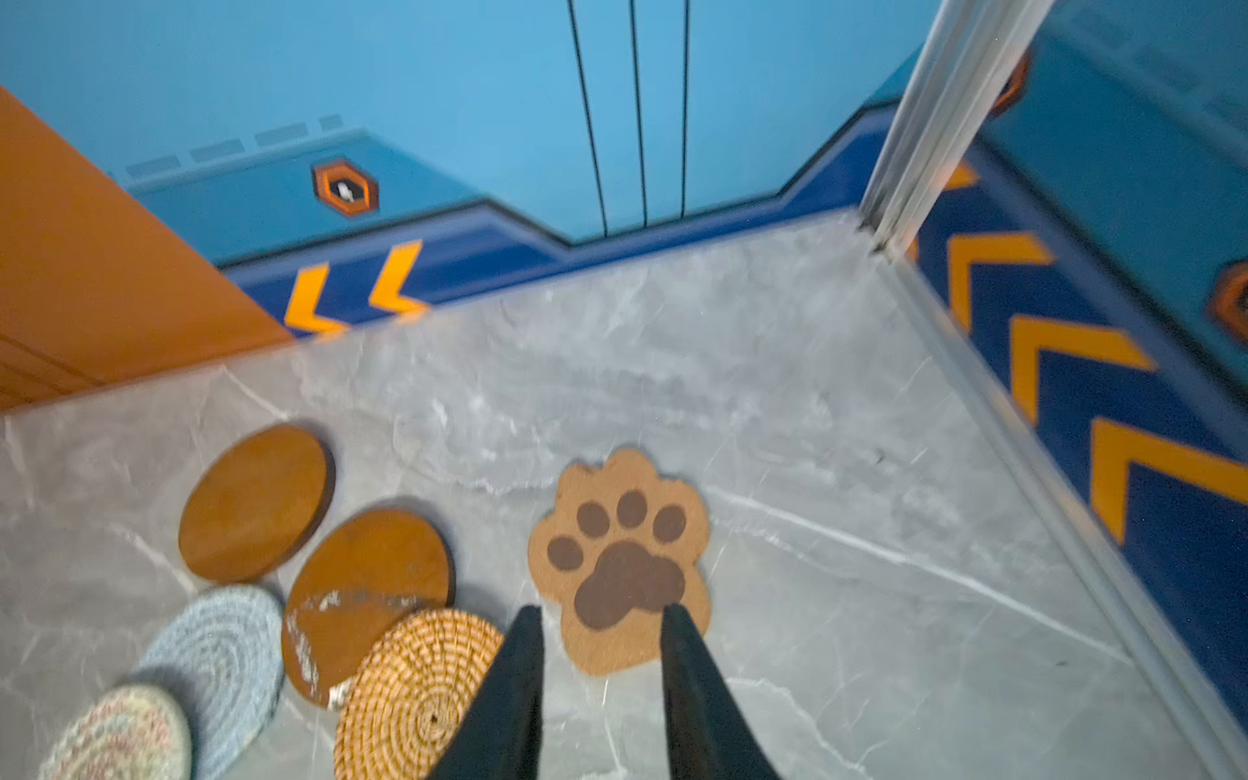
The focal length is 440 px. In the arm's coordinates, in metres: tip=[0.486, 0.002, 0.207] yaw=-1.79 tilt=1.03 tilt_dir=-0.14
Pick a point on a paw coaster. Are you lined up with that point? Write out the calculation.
Paw coaster: at (624, 561)
Going straight down, the gripper lands at: (650, 654)
Error right in the picture ~ -0.014 m
Error up in the picture ~ 0.047 m
Picture right, in the arm's axes = (cos(yaw), sin(yaw)) = (cos(-1.79), sin(-1.79)) = (-0.217, -0.976)
Picture up, in the arm's axes = (-sin(yaw), cos(yaw)) = (0.976, -0.217)
Move = error right * picture right + error up * picture up = -0.014 * (-0.217, -0.976) + 0.047 * (0.976, -0.217) = (0.049, 0.003) m
Goal = tip + move = (0.486, 0.002) + (0.049, 0.003) = (0.535, 0.005) m
Distance to move = sqrt(0.049**2 + 0.003**2) = 0.049 m
Lined up (within 0.02 m)? 0.049 >= 0.02, so no
